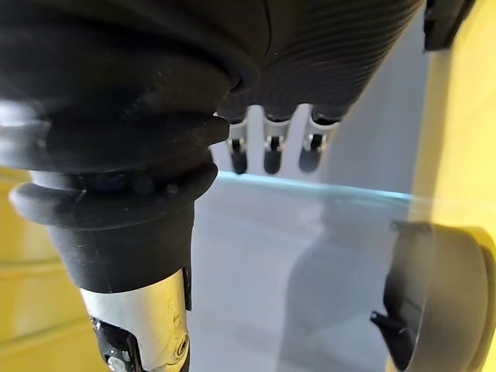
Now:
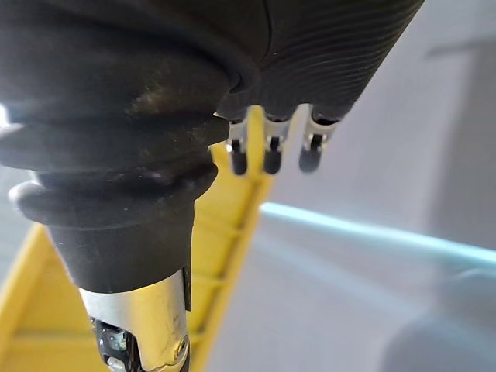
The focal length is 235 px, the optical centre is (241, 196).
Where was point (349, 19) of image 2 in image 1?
on the gripper
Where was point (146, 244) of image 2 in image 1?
on the gripper
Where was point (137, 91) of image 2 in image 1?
on the gripper
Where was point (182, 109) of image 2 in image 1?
on the gripper
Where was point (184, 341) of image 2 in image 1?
on the gripper
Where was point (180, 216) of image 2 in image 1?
on the gripper
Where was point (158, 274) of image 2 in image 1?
on the gripper
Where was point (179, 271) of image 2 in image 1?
on the gripper
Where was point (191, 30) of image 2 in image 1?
on the gripper
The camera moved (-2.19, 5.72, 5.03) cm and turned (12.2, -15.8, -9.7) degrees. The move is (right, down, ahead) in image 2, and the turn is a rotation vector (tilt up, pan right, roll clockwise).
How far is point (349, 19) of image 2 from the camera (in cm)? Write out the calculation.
In image 1: it moves with the camera, so can't triangulate
Estimated depth ≈ 5.5 cm
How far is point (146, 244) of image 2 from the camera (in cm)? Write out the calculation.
In image 1: it moves with the camera, so can't triangulate
Estimated depth ≈ 7.0 cm
